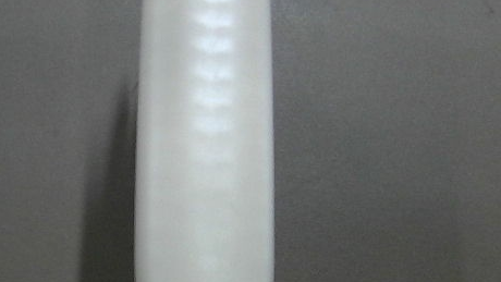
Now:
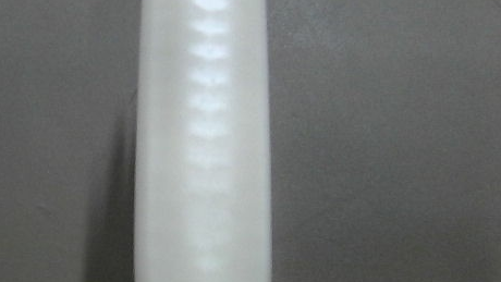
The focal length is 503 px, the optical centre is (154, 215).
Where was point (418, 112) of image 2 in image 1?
[386, 91]
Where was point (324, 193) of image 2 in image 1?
[288, 174]
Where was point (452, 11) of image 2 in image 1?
out of view
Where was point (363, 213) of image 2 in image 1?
[328, 196]
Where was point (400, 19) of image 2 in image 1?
out of view
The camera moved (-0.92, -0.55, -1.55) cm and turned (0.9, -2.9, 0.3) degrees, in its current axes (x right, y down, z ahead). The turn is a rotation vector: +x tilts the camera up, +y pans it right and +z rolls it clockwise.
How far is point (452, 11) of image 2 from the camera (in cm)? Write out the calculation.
In image 1: out of view, so can't triangulate
Depth ≈ 26.6 cm
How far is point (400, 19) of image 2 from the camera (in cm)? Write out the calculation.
In image 1: out of view, so can't triangulate
Depth ≈ 26.7 cm
